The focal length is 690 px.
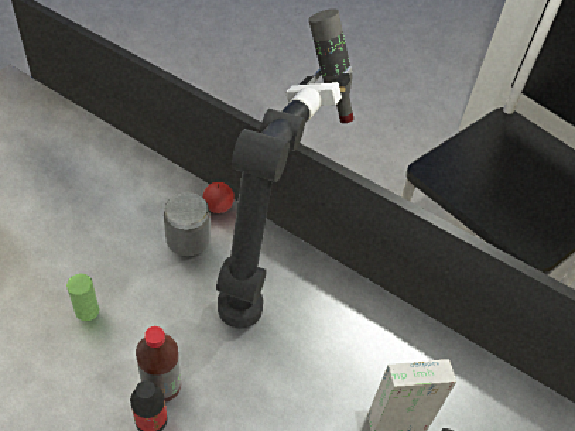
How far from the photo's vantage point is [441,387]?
101.2 centimetres

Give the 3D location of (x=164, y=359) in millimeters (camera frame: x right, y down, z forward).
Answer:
(-187, 220, 1035)

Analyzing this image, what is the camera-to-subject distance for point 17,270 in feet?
4.162

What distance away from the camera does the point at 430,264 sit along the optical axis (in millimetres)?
1287

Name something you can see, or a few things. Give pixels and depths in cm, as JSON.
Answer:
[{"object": "box", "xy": [410, 396], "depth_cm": 102.1}]

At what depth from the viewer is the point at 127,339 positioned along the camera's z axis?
3.920 ft

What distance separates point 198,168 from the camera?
154.8 cm

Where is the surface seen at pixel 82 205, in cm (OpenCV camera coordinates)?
(-41.8, -2.1, 138.4)

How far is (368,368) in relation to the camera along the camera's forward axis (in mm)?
1202

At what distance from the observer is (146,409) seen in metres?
1.025

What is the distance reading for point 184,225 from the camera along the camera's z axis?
1.250 m
